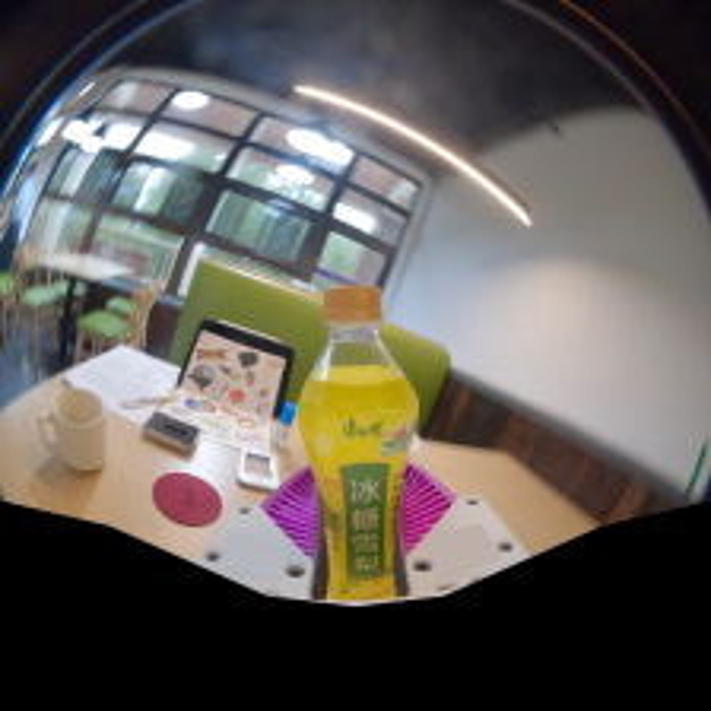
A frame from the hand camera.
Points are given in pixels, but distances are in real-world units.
Point column 509, row 328 to point column 182, row 255, how far?
roughly 306 cm
Point column 131, row 376 to point column 385, row 280, how far?
roughly 310 cm
Point column 315, row 233 to point column 382, row 188, how far?
roughly 103 cm
Looking at this photo, what's the depth of point column 382, row 188?
roughly 297 cm
How far into the scene is point column 315, row 233, counting from the camera?
roughly 287 cm
I need to know which of point column 131, row 376 and point column 182, row 255 is farther from the camera.
point column 182, row 255
